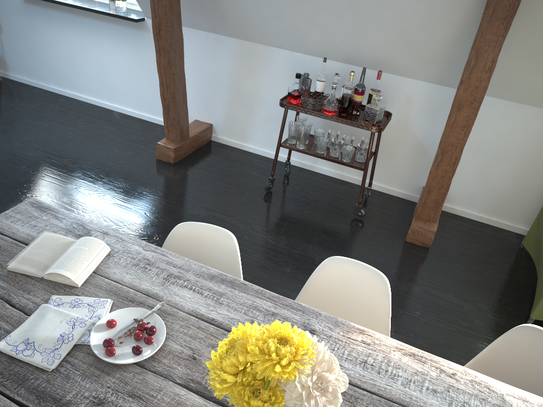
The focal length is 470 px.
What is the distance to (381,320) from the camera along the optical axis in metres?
1.70

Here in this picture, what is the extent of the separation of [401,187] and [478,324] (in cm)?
141

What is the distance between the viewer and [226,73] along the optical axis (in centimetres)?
401

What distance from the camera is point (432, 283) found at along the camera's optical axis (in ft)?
9.71

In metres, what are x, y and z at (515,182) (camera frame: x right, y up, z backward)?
(1.79, 0.15, -3.45)

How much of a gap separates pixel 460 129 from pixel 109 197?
7.82 ft

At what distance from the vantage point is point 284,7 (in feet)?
10.7

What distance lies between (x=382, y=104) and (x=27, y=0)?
353 cm

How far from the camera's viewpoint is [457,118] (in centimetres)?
280

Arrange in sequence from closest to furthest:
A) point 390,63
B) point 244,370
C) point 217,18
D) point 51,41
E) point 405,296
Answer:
point 244,370 → point 405,296 → point 390,63 → point 217,18 → point 51,41

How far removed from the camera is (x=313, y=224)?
337 cm

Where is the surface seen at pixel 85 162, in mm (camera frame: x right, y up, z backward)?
(-1482, 327, -3739)

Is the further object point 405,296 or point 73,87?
point 73,87

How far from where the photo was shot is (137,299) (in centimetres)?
147

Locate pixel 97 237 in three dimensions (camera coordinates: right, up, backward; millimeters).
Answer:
(-632, -124, -1706)

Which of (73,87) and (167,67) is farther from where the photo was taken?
(73,87)

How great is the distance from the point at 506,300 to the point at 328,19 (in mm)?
2150

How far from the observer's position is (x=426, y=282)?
2.96m

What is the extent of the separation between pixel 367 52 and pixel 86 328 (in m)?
2.75

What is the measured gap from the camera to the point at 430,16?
9.24ft

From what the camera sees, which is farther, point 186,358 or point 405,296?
point 405,296

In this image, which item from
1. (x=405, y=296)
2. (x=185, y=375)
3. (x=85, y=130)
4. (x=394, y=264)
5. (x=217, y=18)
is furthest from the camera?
(x=85, y=130)

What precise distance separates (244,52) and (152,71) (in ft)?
3.18
